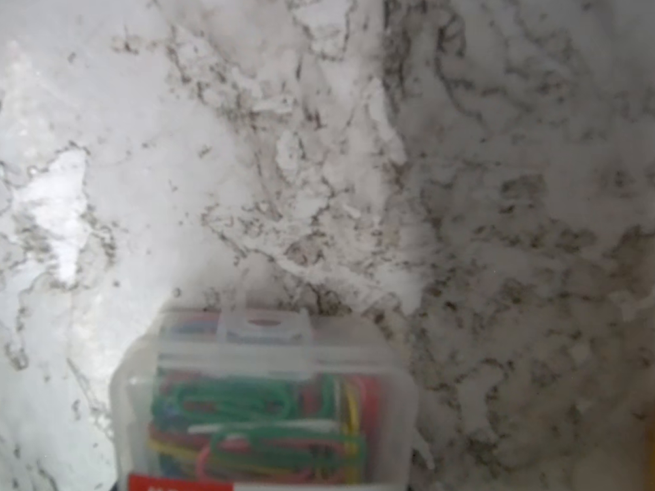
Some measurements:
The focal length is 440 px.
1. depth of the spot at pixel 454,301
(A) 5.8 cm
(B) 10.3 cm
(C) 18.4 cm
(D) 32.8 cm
(B)
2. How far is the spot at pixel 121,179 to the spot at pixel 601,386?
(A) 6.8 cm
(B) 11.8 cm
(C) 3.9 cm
(B)
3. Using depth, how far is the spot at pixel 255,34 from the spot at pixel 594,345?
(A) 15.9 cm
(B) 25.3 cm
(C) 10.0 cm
(C)
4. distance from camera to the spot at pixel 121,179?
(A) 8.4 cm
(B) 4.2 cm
(A)
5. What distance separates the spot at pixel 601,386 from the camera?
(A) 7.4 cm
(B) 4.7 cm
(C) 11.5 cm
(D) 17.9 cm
(C)
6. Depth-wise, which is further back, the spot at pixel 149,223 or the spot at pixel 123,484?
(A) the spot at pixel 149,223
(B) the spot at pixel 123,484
(A)
